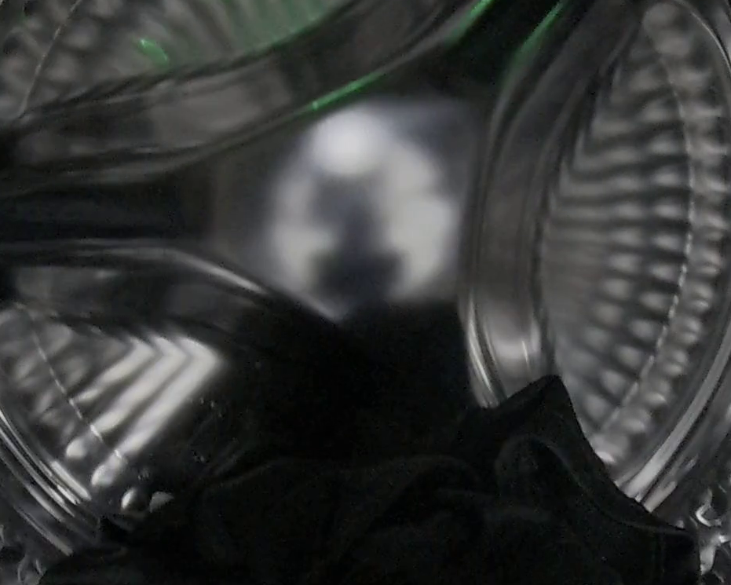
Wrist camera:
In this image, the depth of the spot at pixel column 713, row 360 is roughly 18.8 centimetres.
The distance from the camera to the spot at pixel column 716, row 488 is 15.8 centimetres.
The camera's distance to the spot at pixel column 710, row 463 comes out to 17.1 centimetres.
Going straight from the spot at pixel column 728, row 347 to the spot at pixel column 716, row 488 covers 8.5 centimetres.
Measured from the camera, the spot at pixel column 728, row 347 is 18.2 centimetres away.
